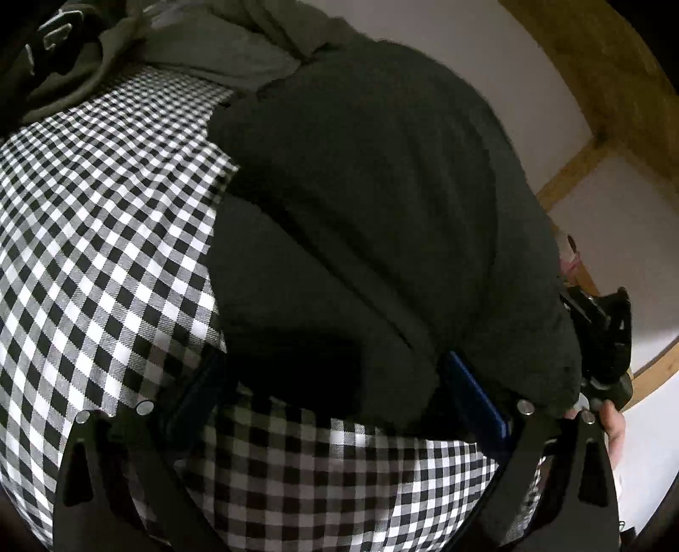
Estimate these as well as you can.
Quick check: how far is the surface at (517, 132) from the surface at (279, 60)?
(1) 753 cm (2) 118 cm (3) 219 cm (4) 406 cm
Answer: (2)
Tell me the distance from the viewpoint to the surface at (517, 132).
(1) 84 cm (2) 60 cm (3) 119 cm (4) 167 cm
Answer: (1)
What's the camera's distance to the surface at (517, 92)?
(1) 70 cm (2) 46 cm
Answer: (1)
